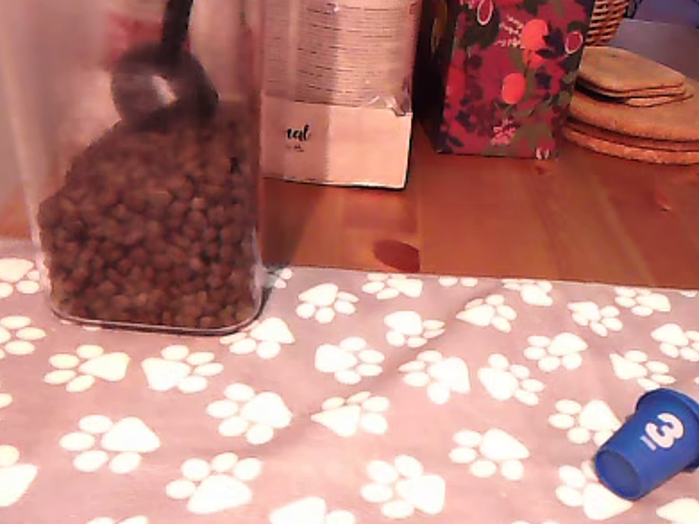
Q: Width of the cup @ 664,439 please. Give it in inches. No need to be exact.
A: The cup @ 664,439: about 1 inch.
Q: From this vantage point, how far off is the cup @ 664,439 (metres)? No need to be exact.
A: It's 0.28 metres away.
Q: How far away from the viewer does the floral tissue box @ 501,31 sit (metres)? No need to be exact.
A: The camera is 0.46 metres from the floral tissue box @ 501,31.
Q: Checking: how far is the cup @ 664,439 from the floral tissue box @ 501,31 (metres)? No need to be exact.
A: Best guess: 0.29 metres.
